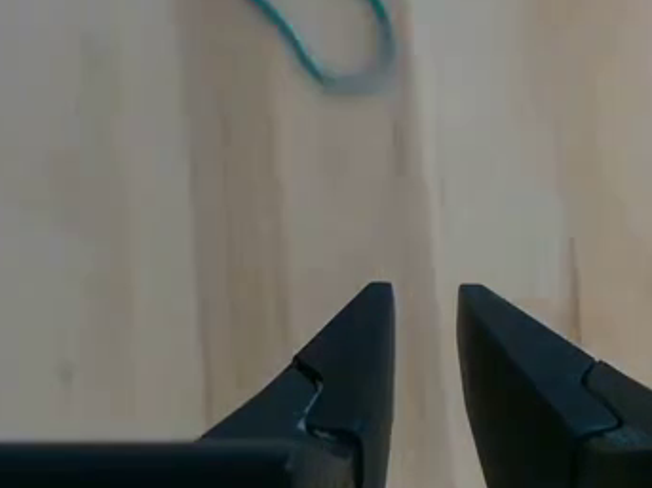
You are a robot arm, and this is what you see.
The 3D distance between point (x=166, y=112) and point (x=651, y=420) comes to sixteen centimetres.
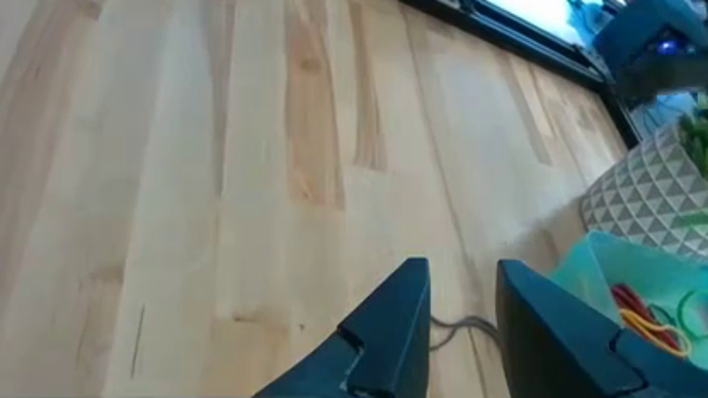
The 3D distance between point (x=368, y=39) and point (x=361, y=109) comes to eleven centimetres.
